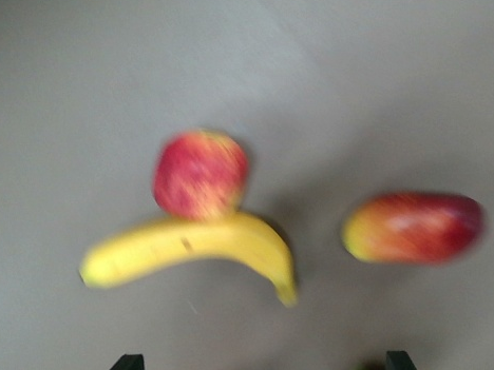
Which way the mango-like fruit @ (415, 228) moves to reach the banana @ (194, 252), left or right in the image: left.
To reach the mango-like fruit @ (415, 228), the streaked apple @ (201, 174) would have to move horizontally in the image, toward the right.
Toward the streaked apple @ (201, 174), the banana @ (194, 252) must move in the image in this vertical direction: up.
